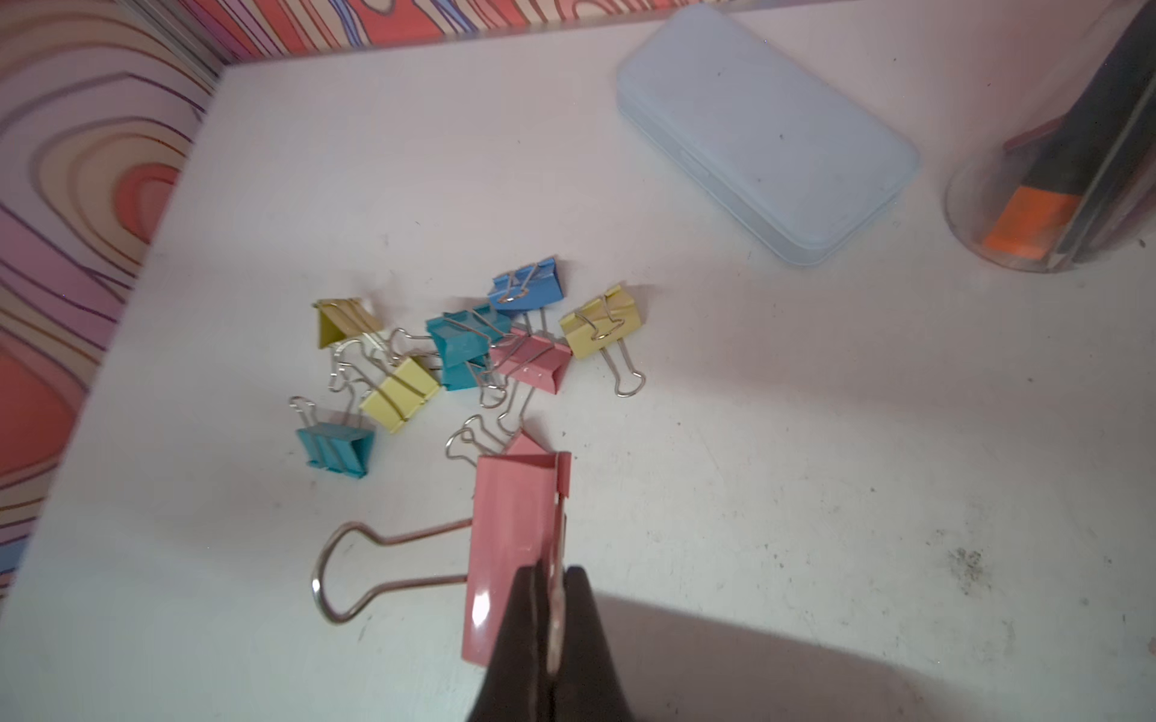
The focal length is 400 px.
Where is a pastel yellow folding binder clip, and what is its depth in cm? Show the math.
Pixel: (343, 317)
Endpoints: (319, 324), (375, 317)
Size in pixels = √((375 − 319)² + (324 − 317)²) = 56 px
Actual size ≈ 4.5 cm
Distance from the camera = focal length × actual size / size in pixels = 400 × 4.5 / 56 = 32.1 cm
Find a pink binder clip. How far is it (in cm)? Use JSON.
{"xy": [524, 475], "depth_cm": 11.4}
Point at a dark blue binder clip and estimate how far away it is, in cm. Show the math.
Pixel: (527, 289)
Endpoints: (489, 300), (557, 279)
Size in pixels = √((557 − 489)² + (300 − 279)²) = 71 px
Actual size ≈ 5.2 cm
Distance from the camera = focal length × actual size / size in pixels = 400 × 5.2 / 71 = 29.3 cm
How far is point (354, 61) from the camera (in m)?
0.438
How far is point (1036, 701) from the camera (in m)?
0.194
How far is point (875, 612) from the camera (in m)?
0.216
